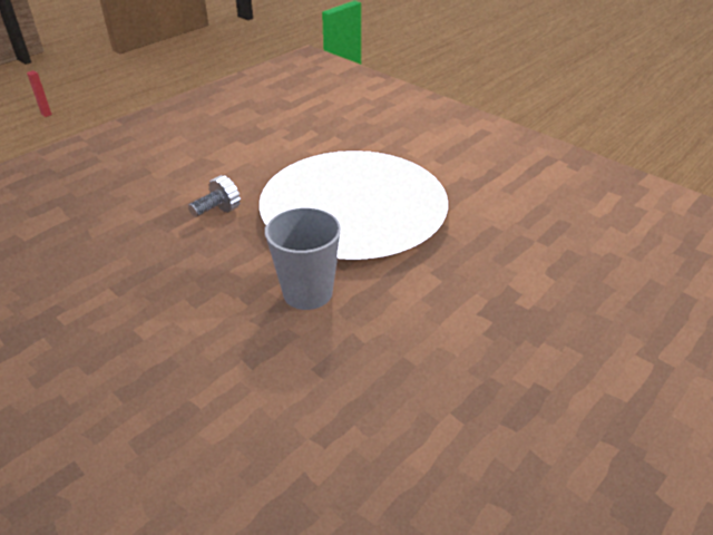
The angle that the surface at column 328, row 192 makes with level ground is 0°.
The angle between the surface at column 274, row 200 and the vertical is 69°.
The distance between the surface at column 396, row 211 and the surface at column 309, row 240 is 0.175 m.
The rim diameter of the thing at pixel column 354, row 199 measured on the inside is 0.247 m.
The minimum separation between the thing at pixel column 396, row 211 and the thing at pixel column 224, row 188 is 0.026 m.
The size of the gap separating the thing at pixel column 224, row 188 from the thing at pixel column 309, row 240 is 0.149 m.
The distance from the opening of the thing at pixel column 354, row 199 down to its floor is 0.018 m.
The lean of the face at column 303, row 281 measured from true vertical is 8°.
